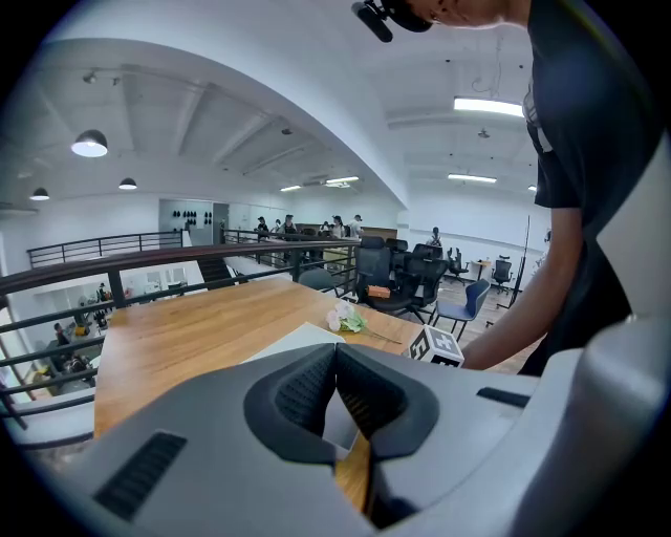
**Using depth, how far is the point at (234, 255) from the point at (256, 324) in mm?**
595 millimeters

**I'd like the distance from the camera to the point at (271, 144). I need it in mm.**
3971 millimeters

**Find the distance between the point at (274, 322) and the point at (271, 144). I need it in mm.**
5479 millimeters

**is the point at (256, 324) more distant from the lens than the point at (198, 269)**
no

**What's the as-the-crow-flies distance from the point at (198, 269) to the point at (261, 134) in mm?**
4011 millimeters

